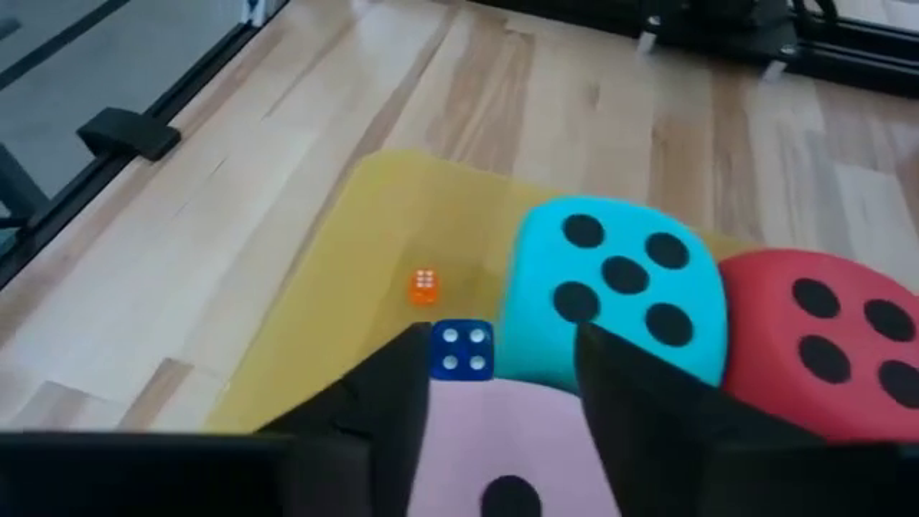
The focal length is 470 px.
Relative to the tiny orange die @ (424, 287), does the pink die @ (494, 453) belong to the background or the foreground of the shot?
The foreground

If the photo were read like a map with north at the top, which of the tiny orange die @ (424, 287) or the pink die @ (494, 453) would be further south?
The pink die

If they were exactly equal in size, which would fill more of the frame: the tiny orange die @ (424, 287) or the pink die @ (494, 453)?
The pink die

